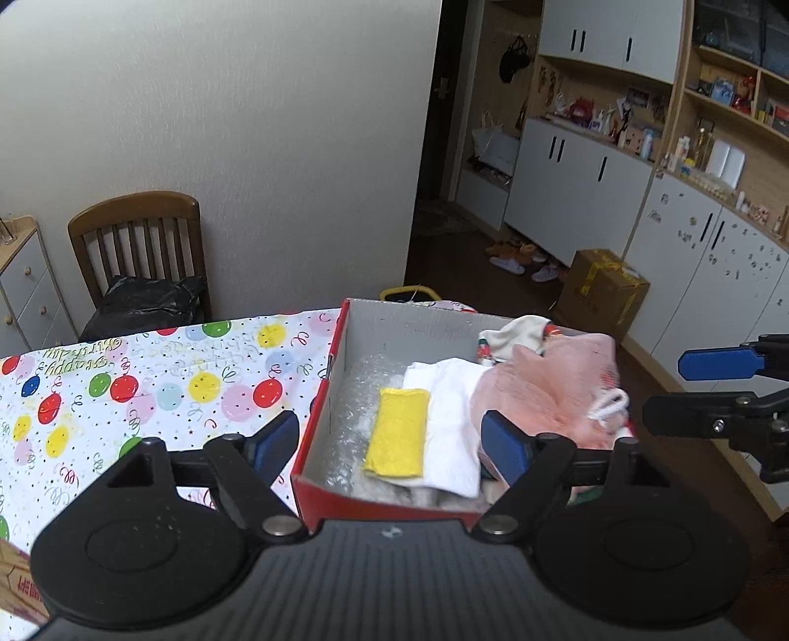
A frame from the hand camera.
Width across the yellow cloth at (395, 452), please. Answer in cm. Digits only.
4.0
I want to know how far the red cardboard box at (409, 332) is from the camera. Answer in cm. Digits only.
39.3
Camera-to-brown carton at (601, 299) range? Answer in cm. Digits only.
156.3
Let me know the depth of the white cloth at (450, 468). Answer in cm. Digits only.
24.7
